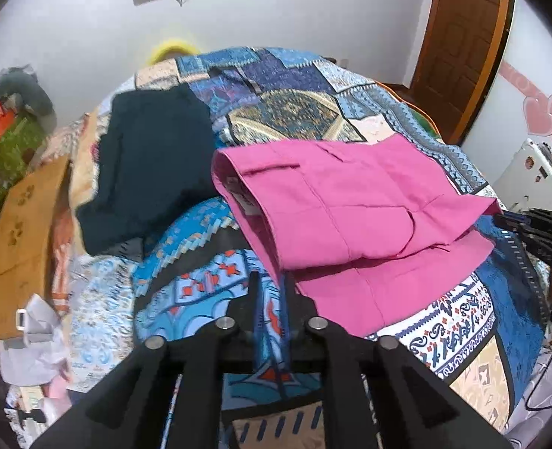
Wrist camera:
Subtracting the depth of the spot at (230, 411) from that of the patchwork blanket at (195, 301) gives 6cm.
The depth gap between the dark garment at (146, 166) and the farther spot at (441, 91) is 110cm.
Measured from the camera, the pink pants at (344, 212) are 15cm away.
In camera coordinates, the spot at (356, 324) has a depth of 12cm.
The depth of the spot at (441, 252) is 16cm.
Along the camera's viewing axis, the spot at (316, 368) is 6cm out.
The depth at the spot at (188, 151) is 30cm.
